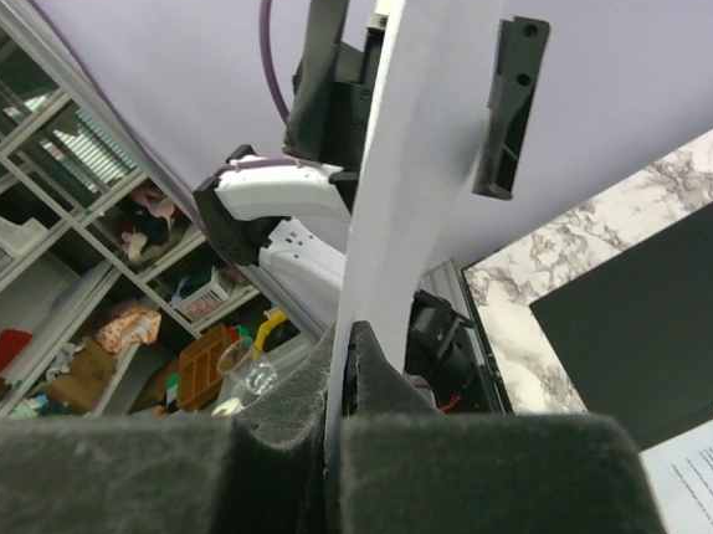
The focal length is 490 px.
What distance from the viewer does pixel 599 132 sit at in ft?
2.56

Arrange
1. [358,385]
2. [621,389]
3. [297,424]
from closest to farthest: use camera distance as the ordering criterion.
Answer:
[297,424]
[358,385]
[621,389]

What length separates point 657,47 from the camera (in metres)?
0.71

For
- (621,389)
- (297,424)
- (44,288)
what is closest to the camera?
(297,424)

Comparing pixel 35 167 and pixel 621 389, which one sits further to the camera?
pixel 35 167

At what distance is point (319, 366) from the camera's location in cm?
10.2

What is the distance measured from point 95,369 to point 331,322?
1739 millimetres

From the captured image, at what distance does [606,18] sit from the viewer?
69.6 cm

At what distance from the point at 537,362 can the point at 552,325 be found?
58mm

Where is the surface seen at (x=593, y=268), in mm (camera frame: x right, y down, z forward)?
(332, 3, 669)

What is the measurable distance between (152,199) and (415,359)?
2250mm

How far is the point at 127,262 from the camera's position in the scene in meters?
2.56

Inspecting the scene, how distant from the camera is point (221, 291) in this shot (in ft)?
8.61

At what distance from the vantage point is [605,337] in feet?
1.89

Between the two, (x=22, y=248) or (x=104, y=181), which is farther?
(x=104, y=181)

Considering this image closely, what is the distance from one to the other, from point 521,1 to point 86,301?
243.6cm

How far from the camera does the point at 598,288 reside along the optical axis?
2.094 ft

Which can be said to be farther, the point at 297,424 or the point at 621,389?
the point at 621,389

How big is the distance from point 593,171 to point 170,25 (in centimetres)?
70.3

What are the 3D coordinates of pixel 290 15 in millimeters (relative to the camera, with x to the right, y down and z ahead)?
(-94, -357, 688)

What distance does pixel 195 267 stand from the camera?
2763mm

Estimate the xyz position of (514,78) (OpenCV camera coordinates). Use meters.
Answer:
(0.085, -0.101, 0.256)

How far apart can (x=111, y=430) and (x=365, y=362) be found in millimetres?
73
